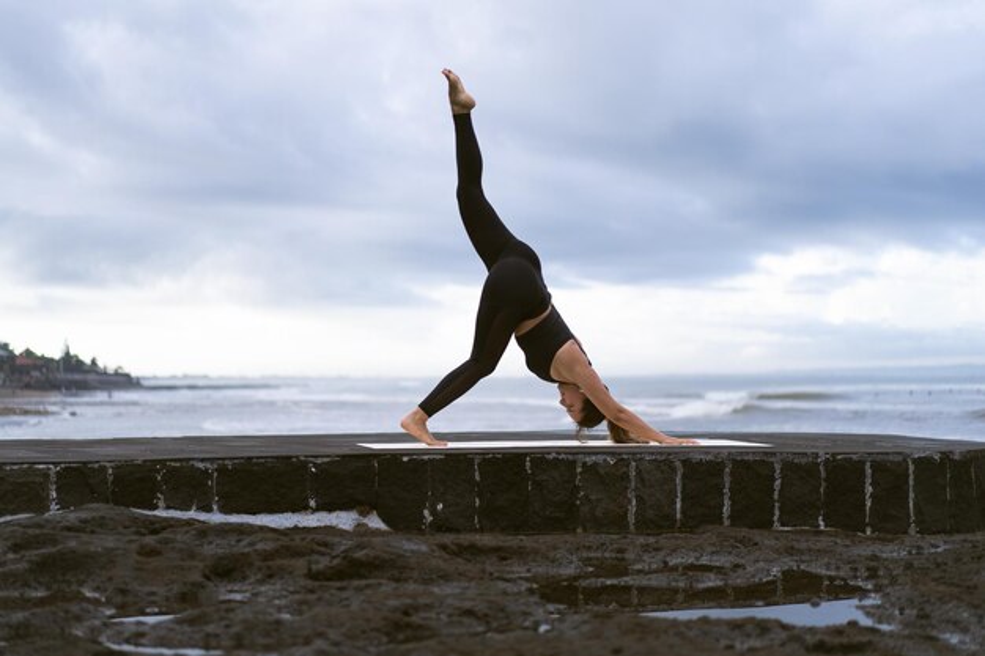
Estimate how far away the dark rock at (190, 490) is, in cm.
541.8
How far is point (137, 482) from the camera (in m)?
5.379
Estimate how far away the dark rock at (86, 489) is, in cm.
531.2
